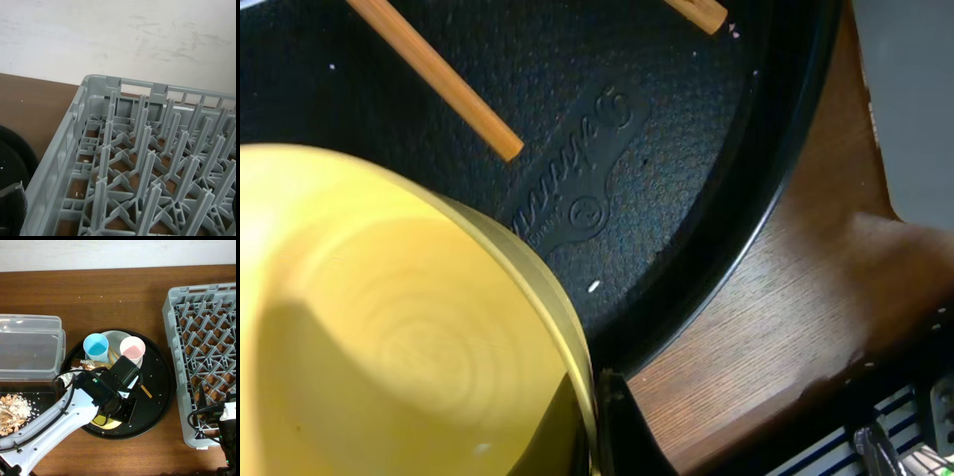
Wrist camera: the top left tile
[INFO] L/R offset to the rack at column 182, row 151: 84 mm right
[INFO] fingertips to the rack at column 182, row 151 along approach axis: 208 mm
